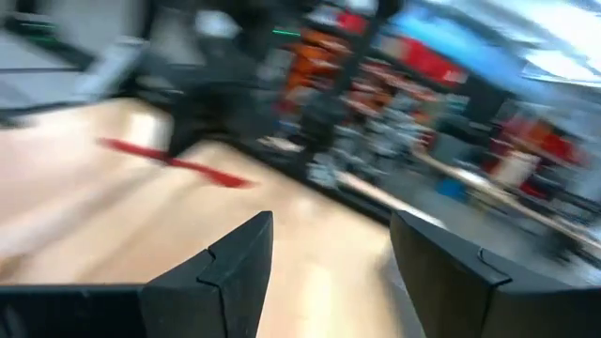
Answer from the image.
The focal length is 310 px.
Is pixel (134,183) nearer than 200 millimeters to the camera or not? No
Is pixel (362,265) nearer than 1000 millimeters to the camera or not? Yes
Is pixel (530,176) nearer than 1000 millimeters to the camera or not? No
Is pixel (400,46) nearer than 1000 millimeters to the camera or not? No
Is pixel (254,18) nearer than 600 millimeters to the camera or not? Yes
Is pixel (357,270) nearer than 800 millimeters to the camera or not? Yes
